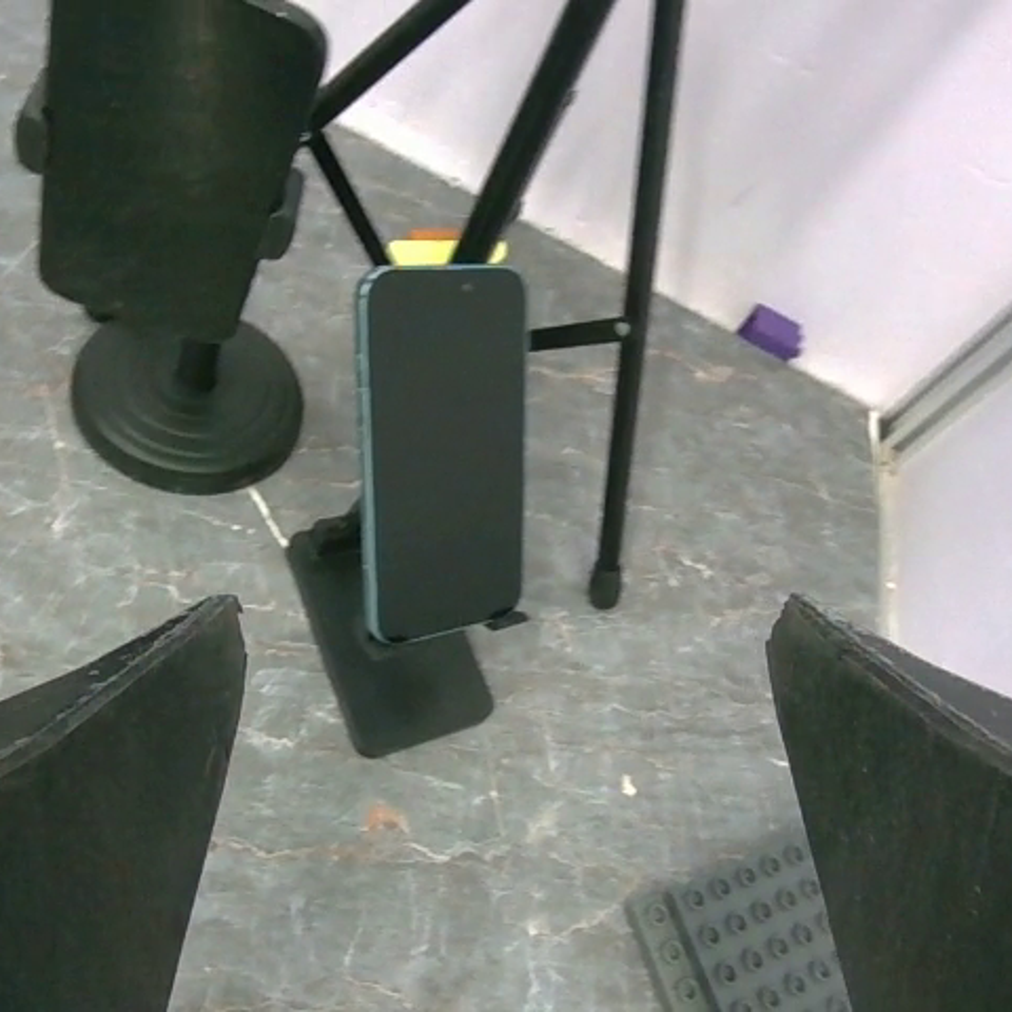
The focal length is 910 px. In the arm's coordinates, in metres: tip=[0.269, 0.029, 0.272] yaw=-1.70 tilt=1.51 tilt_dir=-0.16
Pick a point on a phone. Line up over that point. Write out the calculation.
Phone: at (443, 315)
Where the gripper would land: (254, 924)
Offset right in the image ≈ 0.014 m
Offset up in the image ≈ 0.177 m
Image right, in the arm's axes = (cos(yaw), sin(yaw)) = (cos(-1.70), sin(-1.70)) = (-0.129, -0.992)
Image up, in the arm's axes = (-sin(yaw), cos(yaw)) = (0.992, -0.129)
Move = offset right · image right + offset up · image up = 0.014 · (-0.129, -0.992) + 0.177 · (0.992, -0.129) = (0.174, -0.037) m
Target = tip + move = (0.269, 0.029) + (0.174, -0.037) = (0.443, -0.008) m
Distance to move = √(0.174² + (-0.037)²) = 0.178 m
Already lined up (within 0.02 m)? 0.178 ≥ 0.02, so no
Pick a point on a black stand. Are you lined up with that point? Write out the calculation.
Black stand: at (412, 690)
Where the gripper would land: (254, 924)
Offset right in the image ≈ 0.056 m
Offset up in the image ≈ 0.105 m
Image right, in the arm's axes = (cos(yaw), sin(yaw)) = (cos(-1.70), sin(-1.70)) = (-0.129, -0.992)
Image up, in the arm's axes = (-sin(yaw), cos(yaw)) = (0.992, -0.129)
Move = offset right · image right + offset up · image up = 0.056 · (-0.129, -0.992) + 0.105 · (0.992, -0.129) = (0.097, -0.069) m
Target = tip + move = (0.269, 0.029) + (0.097, -0.069) = (0.366, -0.040) m
Distance to move = √(0.097² + (-0.069)²) = 0.119 m
Lined up (within 0.02 m)? 0.119 ≥ 0.02, so no
